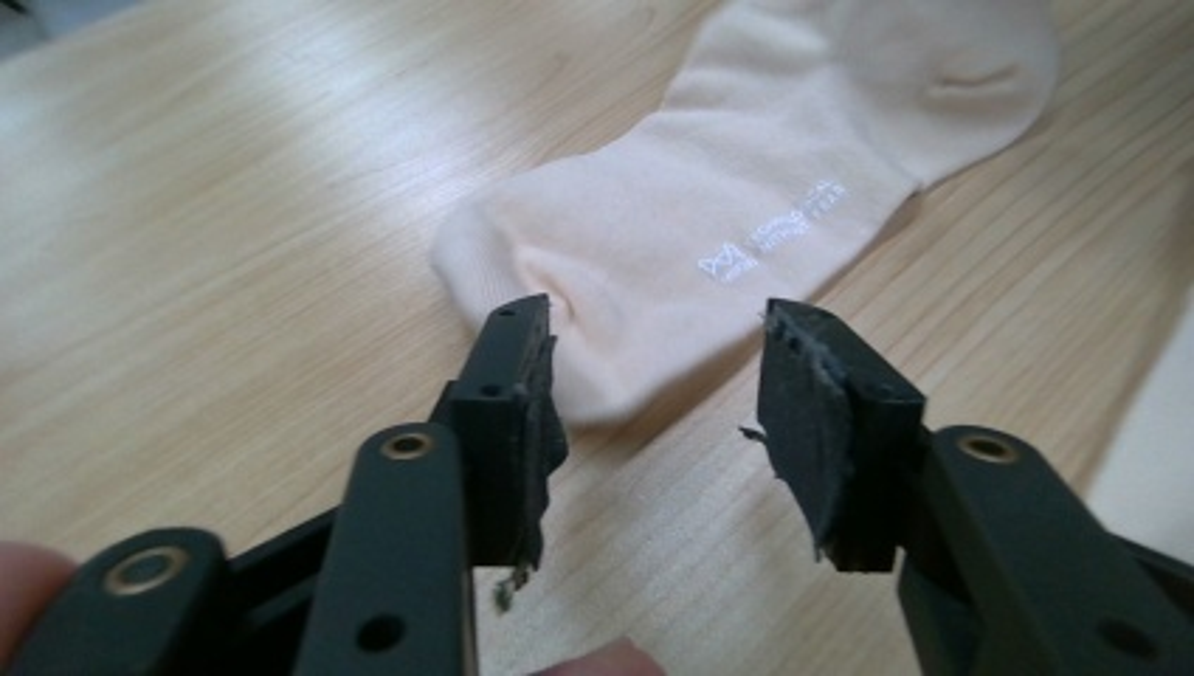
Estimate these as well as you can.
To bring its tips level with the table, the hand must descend 2.2 centimetres.
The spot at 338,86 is 0.0 centimetres above the table.
